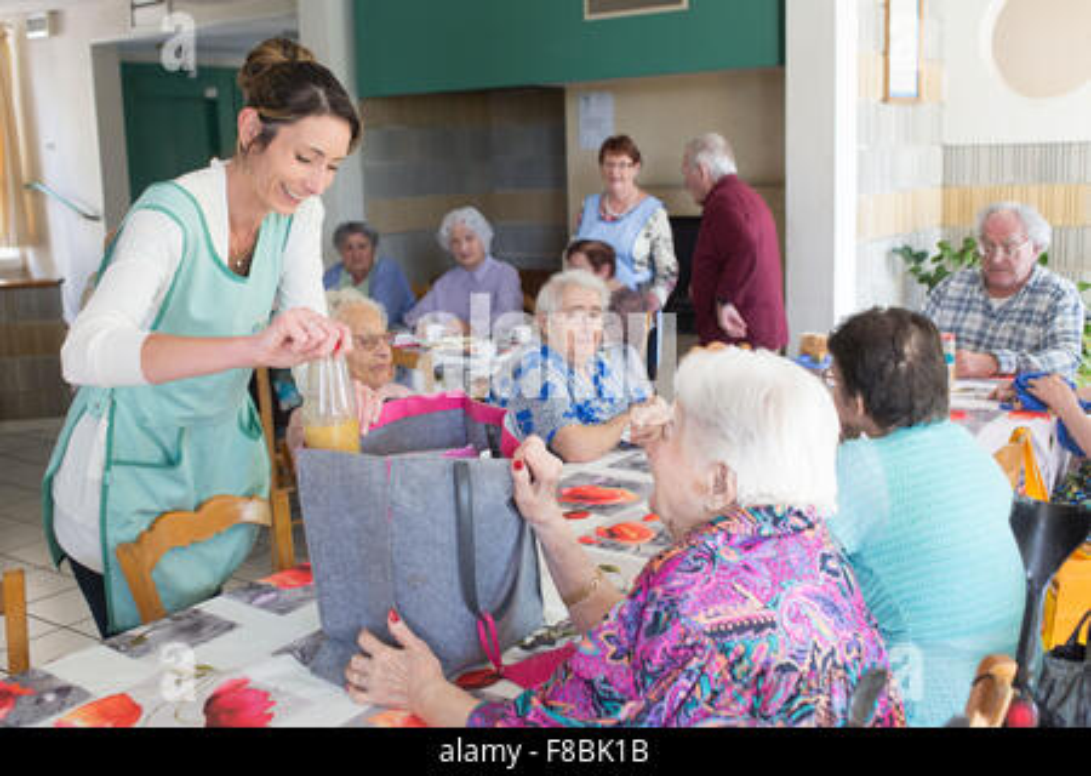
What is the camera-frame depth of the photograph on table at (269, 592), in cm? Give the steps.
Edge pixels: (225, 595), (311, 570)
Real size parallel to the image plane ≈ 13.9 cm
Apparent size = √((311 - 225)² + (595 - 570)²) = 90 px
Focal length ≈ 1050 px
Depth = focal length × real size / apparent size = 1050 × 13.9 / 90 = 162.2 cm
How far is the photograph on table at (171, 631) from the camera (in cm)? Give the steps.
Edge pixels: (106, 644), (237, 625)
Real size parallel to the image plane ≈ 18.7 cm
Apparent size = √((237 - 106)² + (644 - 625)²) = 132 px
Depth = focal length × real size / apparent size = 1050 × 18.7 / 132 = 148.8 cm
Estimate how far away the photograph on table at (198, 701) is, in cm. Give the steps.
Edge pixels: (64, 713), (289, 713)
Real size parallel to the image plane ≈ 27.3 cm
Apparent size = 289 - 64 = 225 px
Depth = focal length × real size / apparent size = 1050 × 27.3 / 225 = 127.4 cm
